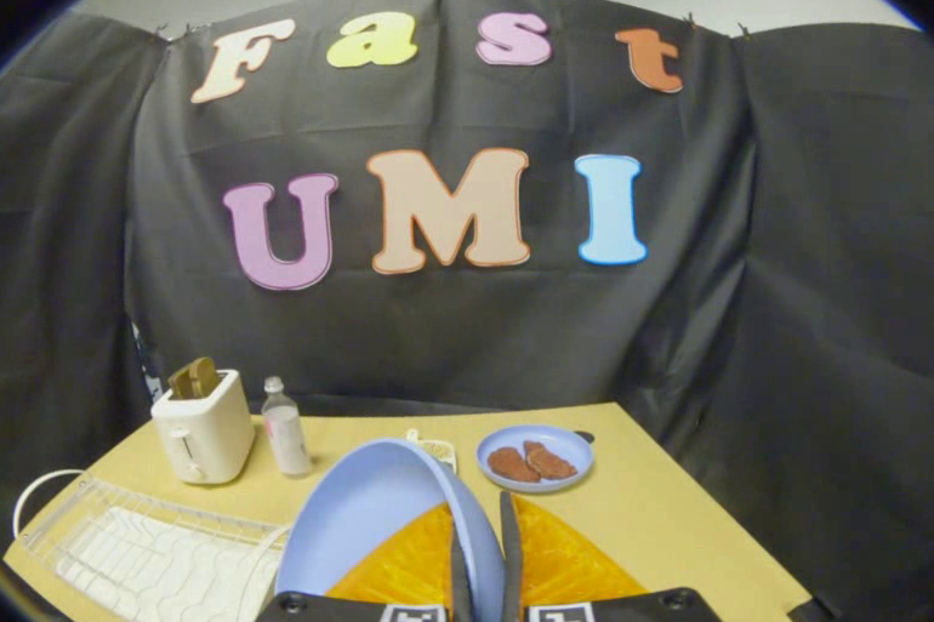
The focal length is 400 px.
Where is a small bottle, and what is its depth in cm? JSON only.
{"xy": [279, 410], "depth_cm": 55.3}
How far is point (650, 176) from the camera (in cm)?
86.5
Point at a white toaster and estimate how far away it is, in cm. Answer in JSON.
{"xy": [204, 426], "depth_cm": 49.8}
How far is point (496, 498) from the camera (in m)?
0.554
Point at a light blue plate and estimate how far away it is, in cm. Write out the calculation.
Position in the image: (564, 444)
Edge pixels: (477, 459), (592, 459)
Apparent size = 592 − 477 = 115 px
Actual size ≈ 19.4 cm
Distance from the camera = focal length × actual size / apparent size = 400 × 19.4 / 115 = 67.5 cm
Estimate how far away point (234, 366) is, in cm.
91.0
